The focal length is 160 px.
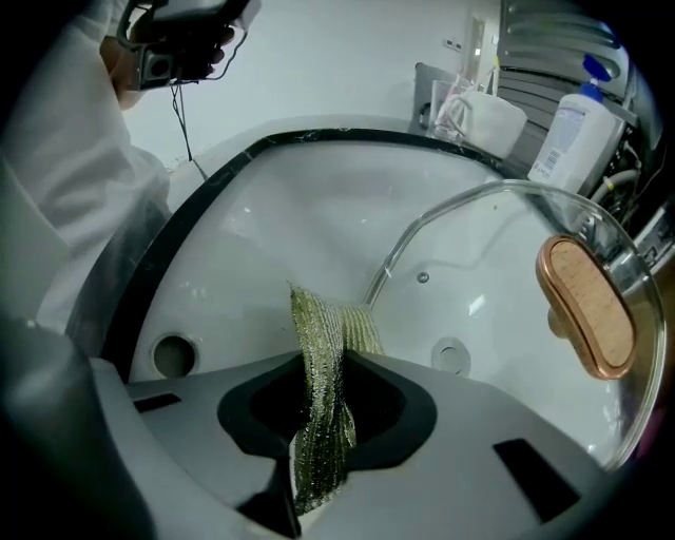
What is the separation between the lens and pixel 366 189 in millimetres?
185

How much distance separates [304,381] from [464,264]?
236 mm

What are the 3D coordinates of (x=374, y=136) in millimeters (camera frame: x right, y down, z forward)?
(45, -155, 151)

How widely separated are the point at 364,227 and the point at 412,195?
0.08 metres

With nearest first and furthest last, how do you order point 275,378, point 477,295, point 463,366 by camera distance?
point 275,378, point 463,366, point 477,295

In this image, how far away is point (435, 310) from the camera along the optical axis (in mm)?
179

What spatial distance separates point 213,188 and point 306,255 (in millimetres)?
115

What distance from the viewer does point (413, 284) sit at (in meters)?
0.19

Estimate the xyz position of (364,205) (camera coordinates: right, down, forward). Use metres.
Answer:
(0.035, -0.081, 0.190)

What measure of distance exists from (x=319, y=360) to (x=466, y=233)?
0.25 metres

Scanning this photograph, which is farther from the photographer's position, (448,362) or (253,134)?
(253,134)

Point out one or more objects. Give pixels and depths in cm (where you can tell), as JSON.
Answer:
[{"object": "lid", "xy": [496, 248]}, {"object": "green scouring cloth", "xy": [322, 360], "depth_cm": 9.0}]

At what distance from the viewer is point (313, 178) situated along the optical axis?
0.18 m

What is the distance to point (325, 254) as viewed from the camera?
0.18 m

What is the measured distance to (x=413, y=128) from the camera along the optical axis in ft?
0.63

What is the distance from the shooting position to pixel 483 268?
178mm

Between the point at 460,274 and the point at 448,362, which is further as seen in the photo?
the point at 460,274

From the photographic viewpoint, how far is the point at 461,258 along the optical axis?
189mm
